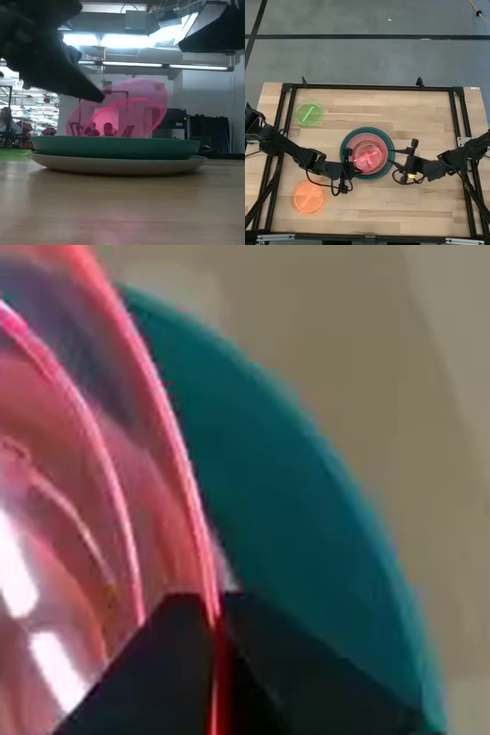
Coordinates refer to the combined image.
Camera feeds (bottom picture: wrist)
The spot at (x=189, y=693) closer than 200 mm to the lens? yes
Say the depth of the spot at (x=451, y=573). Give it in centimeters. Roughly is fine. about 21 cm
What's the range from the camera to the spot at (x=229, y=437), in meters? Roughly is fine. about 0.19 m
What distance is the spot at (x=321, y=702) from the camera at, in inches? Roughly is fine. about 3 in
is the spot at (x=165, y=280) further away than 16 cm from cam yes
